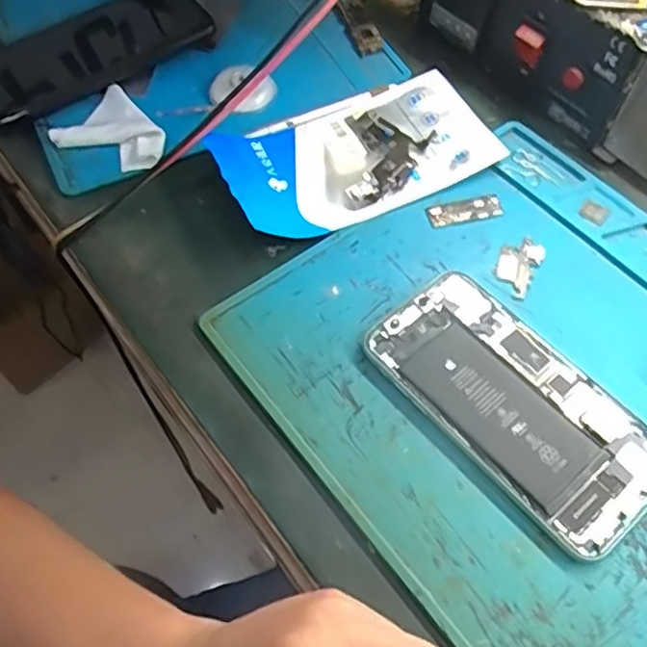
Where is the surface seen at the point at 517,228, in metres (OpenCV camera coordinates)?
(0.112, -0.055, 0.376)

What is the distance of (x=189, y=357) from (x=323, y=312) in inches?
2.94

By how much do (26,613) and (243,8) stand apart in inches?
16.78

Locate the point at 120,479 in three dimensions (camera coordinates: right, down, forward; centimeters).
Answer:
(-37.4, 28.9, 120.0)

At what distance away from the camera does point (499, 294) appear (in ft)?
1.158

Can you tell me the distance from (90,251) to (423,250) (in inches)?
7.45

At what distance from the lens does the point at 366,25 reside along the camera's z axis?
45.8 cm

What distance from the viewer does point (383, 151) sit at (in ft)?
1.323

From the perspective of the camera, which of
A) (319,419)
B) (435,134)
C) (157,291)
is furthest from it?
(435,134)

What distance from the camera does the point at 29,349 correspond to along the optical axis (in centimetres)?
98.9

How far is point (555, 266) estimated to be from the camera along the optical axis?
14.35 inches

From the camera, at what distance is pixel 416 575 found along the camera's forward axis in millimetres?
282

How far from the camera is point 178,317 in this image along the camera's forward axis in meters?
0.345

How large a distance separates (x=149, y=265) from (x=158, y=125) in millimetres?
103

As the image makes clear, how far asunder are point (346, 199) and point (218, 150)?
0.264 ft

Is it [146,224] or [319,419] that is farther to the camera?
[146,224]

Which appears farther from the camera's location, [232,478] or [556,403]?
[232,478]

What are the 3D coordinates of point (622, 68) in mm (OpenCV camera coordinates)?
(162, -138, 353)

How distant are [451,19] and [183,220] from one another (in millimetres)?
220

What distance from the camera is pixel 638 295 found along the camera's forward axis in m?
0.357

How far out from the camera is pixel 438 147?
0.405 metres

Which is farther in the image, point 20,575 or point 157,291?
point 157,291

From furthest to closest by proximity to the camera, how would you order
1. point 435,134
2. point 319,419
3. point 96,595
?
point 435,134 → point 319,419 → point 96,595
